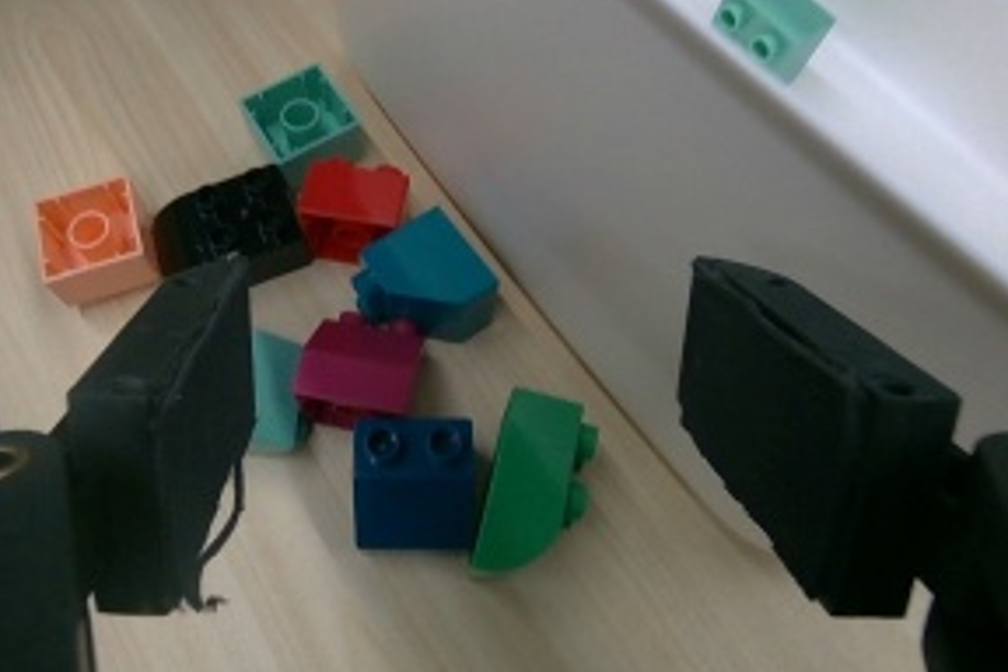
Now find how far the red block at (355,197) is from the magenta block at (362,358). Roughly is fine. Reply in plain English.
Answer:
The straight-line distance between the magenta block at (362,358) and the red block at (355,197) is 5 cm.
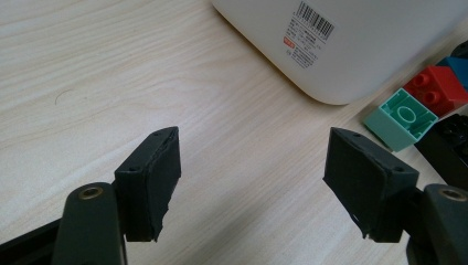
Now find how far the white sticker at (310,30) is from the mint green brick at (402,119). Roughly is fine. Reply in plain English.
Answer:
The straight-line distance between the mint green brick at (402,119) and the white sticker at (310,30) is 9 cm.
